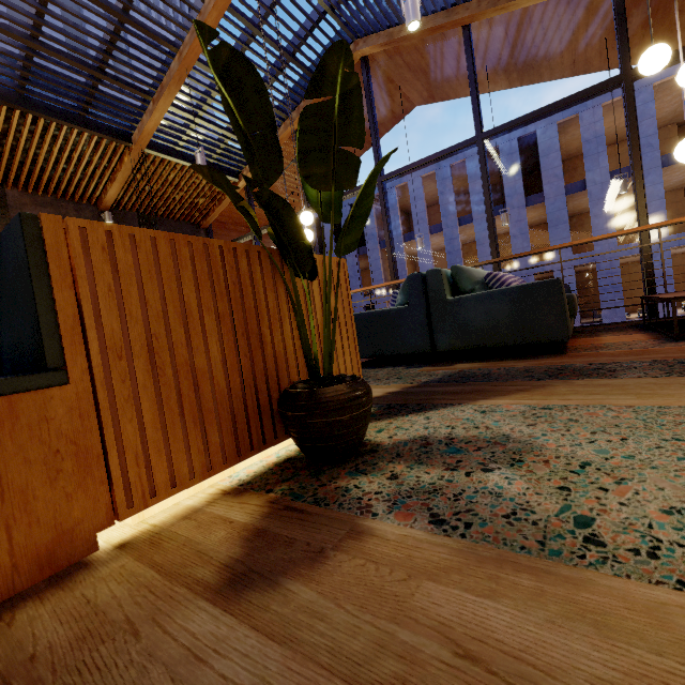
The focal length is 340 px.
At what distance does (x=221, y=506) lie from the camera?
0.95 meters

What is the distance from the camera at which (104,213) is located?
8.11 meters

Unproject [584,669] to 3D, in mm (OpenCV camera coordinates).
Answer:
(285, 384, 403)

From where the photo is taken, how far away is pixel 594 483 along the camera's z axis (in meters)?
0.79

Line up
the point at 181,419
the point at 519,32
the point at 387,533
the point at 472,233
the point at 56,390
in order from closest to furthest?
1. the point at 387,533
2. the point at 56,390
3. the point at 181,419
4. the point at 519,32
5. the point at 472,233

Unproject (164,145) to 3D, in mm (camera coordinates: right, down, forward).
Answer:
(-3935, -4360, 7562)

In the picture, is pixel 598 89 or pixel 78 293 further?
pixel 598 89

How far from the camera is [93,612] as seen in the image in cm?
61

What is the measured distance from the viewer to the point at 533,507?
0.73m

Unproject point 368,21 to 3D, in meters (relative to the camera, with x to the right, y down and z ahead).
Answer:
(0.48, -5.92, 6.32)

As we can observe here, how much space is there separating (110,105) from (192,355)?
7775 millimetres

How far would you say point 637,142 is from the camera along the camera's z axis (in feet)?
15.9

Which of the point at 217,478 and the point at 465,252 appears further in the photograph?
the point at 465,252

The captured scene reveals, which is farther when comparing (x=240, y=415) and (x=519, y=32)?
(x=519, y=32)

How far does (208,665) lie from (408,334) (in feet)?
9.83

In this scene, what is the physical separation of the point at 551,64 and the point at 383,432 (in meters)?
9.45

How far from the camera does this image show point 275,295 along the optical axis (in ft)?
4.50

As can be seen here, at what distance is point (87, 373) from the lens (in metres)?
0.83

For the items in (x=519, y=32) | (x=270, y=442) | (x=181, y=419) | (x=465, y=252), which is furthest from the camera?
(x=465, y=252)

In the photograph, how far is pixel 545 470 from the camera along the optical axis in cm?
89

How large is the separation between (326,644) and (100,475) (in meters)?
0.67

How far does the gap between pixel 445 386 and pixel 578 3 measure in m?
7.51

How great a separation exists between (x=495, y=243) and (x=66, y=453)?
6512mm
